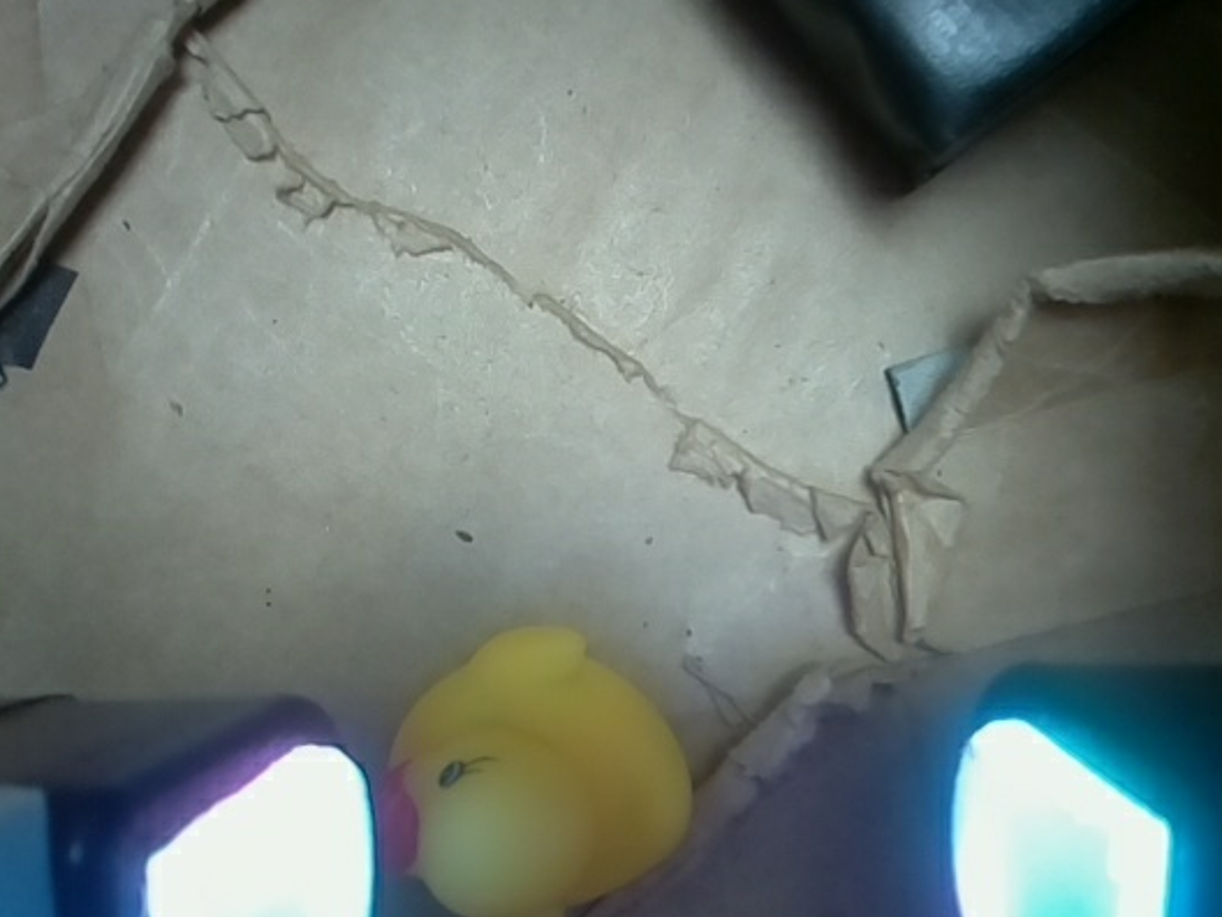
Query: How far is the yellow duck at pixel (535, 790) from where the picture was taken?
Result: Close to 2.9 inches.
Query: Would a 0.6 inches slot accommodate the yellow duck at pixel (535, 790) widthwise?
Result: No.
